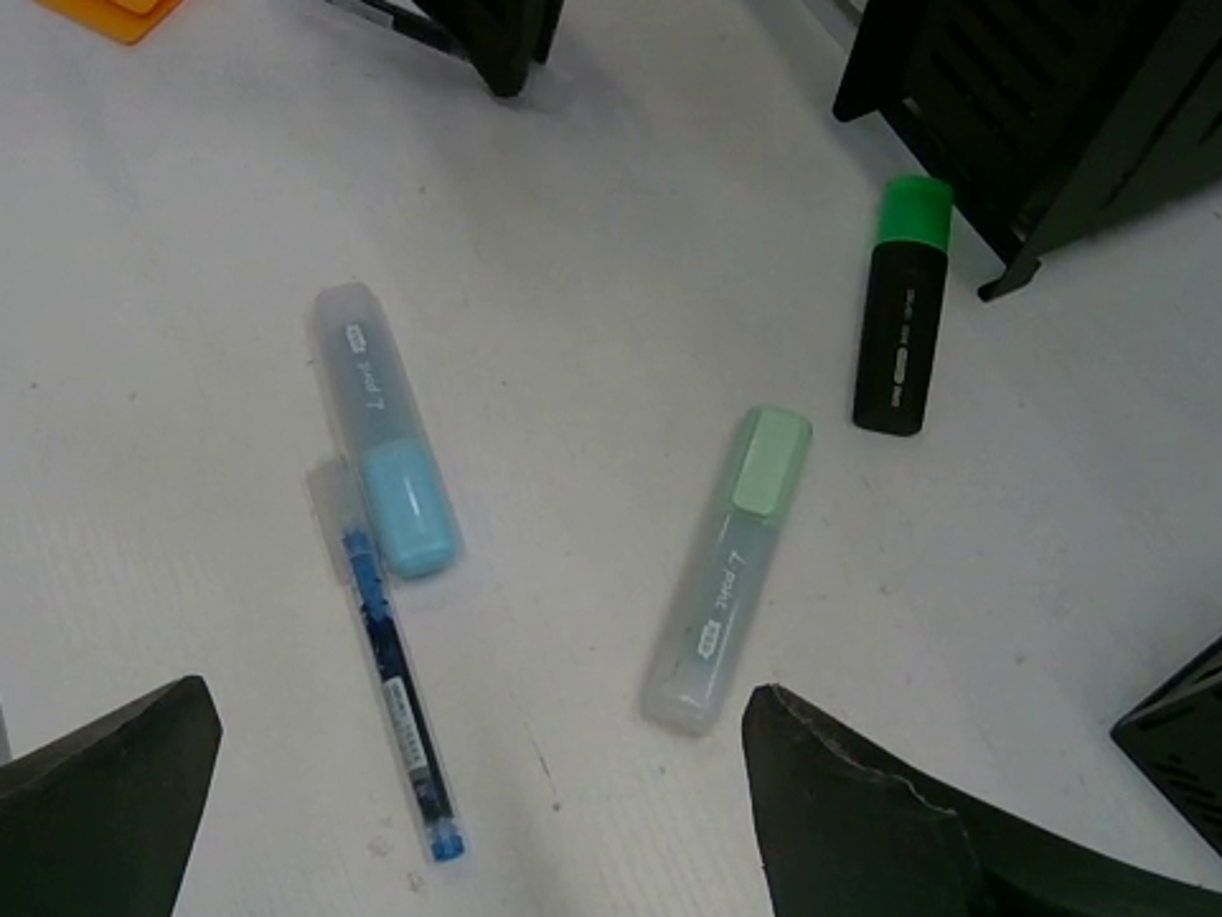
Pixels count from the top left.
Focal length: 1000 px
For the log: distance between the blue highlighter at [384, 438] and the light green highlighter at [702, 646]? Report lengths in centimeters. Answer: 12.6 centimeters
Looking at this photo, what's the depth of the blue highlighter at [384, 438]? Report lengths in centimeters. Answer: 33.6 centimeters
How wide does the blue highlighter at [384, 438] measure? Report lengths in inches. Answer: 1.0 inches
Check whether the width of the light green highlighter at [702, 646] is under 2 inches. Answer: yes
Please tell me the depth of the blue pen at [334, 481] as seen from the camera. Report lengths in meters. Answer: 0.349 meters
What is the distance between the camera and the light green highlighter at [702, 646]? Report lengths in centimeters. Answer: 31.1 centimeters
